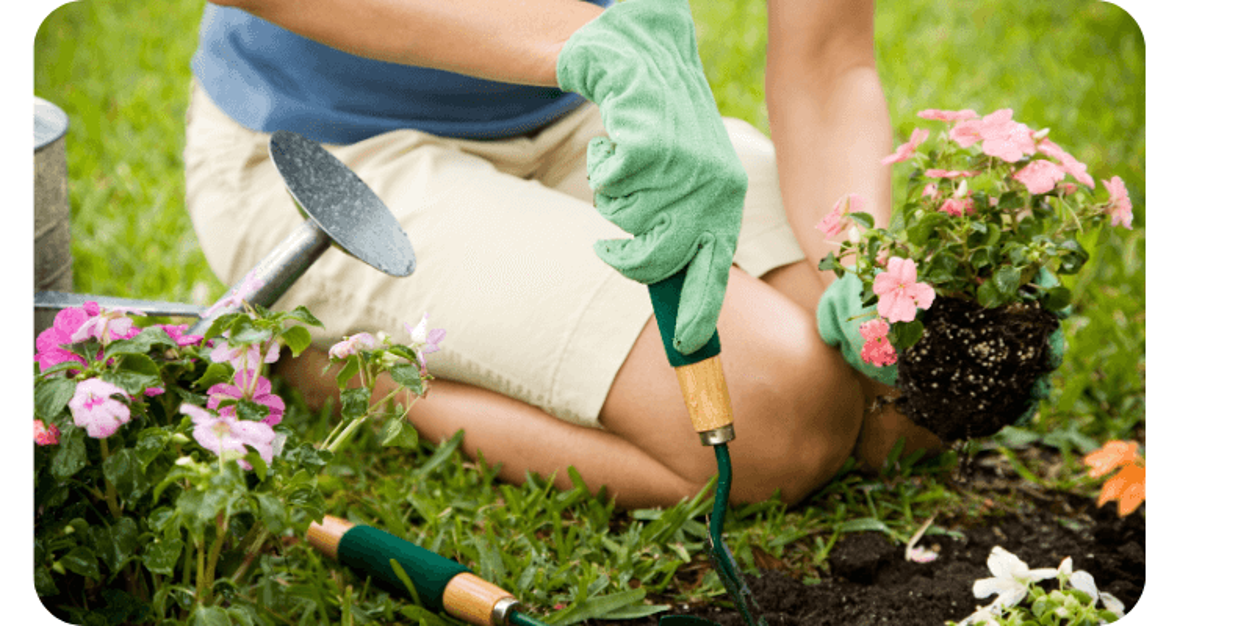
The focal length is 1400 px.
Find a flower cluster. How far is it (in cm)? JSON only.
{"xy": [971, 223], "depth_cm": 84.8}
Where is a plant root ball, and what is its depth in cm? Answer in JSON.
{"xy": [974, 366], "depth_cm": 87.9}
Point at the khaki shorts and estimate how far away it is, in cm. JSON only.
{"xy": [471, 248], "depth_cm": 97.4}
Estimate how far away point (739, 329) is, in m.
0.95
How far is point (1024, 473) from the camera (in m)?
1.02
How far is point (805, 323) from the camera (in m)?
0.97
